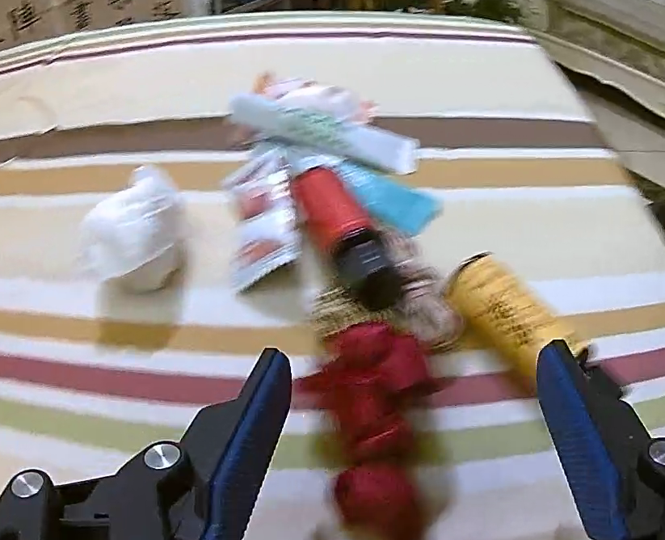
The 3D distance between the surface at <406, 176> and the surface at <129, 90> comes to 205 mm.
Of the surface at <453, 251> and the surface at <129, 90>, the camera is closer to the surface at <453, 251>.
The surface at <603, 42> sits 1269 mm from the camera.
The surface at <557, 382> lies at a distance from the surface at <355, 296> of about 80 mm.
The depth of the surface at <462, 238> is 202 mm.
Measured from the camera, the surface at <355, 296> is 162 mm away.
The distance between the camera and the surface at <406, 176> comes out to 231 mm.
